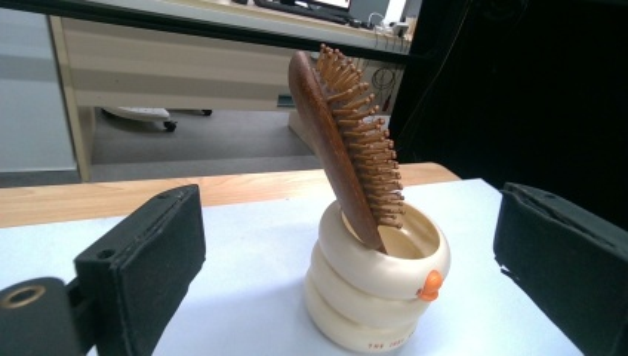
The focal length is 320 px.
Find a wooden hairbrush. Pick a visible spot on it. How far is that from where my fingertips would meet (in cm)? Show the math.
Where the fingertips would meet: at (344, 196), depth ≈ 11.2 cm
Wooden hairbrush: at (332, 98), depth ≈ 15.8 cm
Forward = object depth - fingertip depth = 15.8 - 11.2 = 4.6 cm
Right of the fingertips ≈ -0.1 cm
Down from the fingertips ≈ -4.5 cm
Distance = √(forward² + right² + down²) = √(4.6² + (-0.1)² + (-4.5)²) = 6.4 cm
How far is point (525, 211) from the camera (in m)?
0.081
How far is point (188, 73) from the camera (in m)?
1.254
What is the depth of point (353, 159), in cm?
17.0
